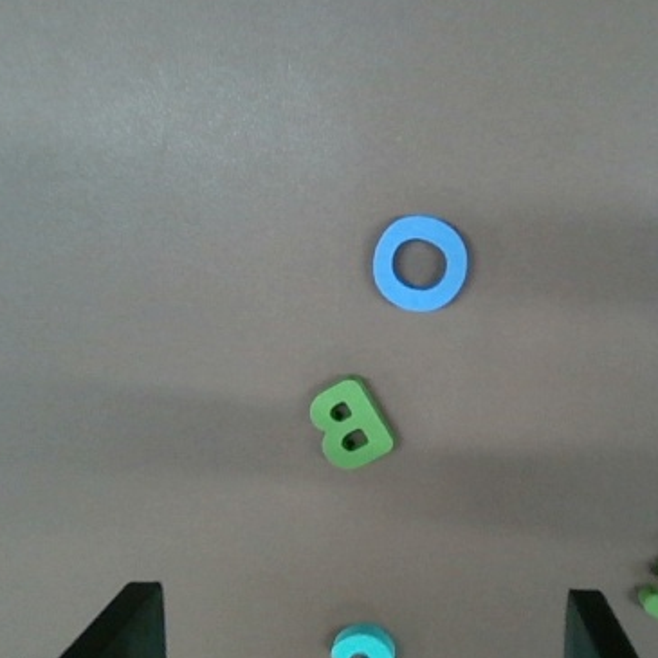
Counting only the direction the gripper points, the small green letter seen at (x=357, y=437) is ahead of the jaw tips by 0.103 m.
